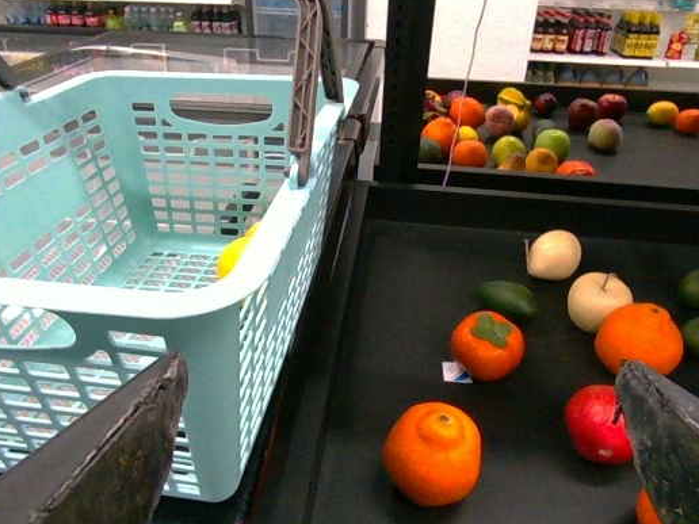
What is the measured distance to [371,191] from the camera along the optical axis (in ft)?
3.188

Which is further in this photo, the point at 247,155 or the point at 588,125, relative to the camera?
the point at 588,125

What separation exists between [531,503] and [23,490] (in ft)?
1.800

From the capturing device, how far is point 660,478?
0.088 meters

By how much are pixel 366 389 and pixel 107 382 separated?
419mm

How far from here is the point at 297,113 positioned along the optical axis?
30.0cm

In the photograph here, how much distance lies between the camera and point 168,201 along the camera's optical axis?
588 mm

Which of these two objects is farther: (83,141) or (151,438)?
(83,141)

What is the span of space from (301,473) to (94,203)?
323mm

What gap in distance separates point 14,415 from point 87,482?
0.912 ft

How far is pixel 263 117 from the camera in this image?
1.868 ft

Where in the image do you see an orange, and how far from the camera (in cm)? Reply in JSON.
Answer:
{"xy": [434, 450], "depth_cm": 48.2}

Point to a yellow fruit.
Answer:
(235, 253)

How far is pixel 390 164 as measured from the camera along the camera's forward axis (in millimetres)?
982

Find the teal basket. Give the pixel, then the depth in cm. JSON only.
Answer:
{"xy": [125, 201], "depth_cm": 57.5}

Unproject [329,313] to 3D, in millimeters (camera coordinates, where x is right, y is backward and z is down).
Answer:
(-24, -664, 63)

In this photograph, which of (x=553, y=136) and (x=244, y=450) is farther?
(x=553, y=136)

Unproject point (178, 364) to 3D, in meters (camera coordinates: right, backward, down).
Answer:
(-0.031, -0.097, 0.019)

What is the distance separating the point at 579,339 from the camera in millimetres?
733

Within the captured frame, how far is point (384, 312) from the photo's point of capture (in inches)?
30.51
